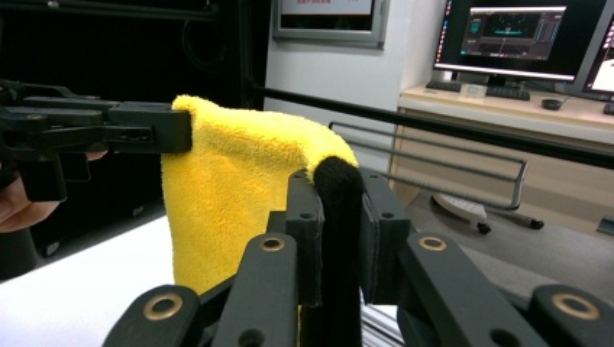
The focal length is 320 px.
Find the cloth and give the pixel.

[233, 190]

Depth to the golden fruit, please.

Golden fruit not visible

